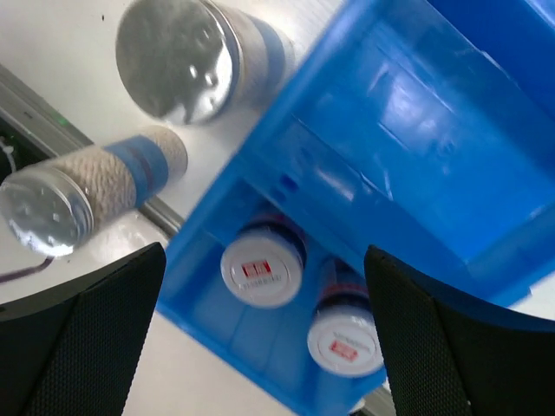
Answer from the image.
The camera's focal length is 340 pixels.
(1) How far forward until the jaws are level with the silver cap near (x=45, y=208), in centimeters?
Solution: 4.8 cm
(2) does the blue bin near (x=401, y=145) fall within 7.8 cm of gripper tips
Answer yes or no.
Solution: No
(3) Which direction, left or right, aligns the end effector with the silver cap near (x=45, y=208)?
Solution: Left
